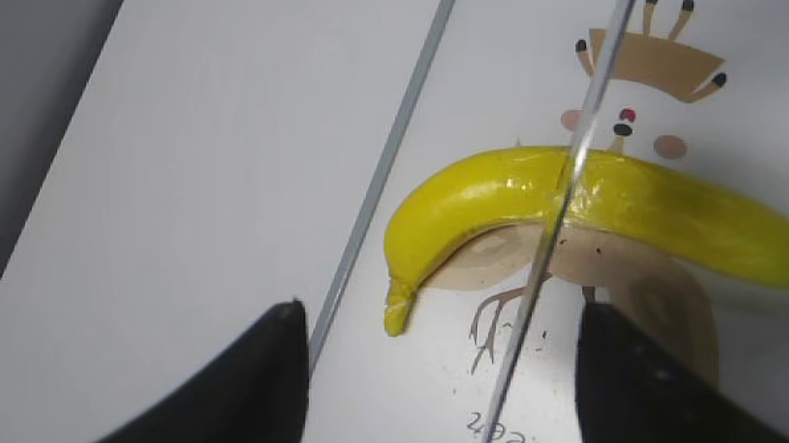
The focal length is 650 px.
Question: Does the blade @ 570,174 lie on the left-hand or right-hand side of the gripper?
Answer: right

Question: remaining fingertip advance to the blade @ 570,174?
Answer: 15.5 cm

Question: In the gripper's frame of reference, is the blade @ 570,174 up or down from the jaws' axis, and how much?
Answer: down by 2.1 cm

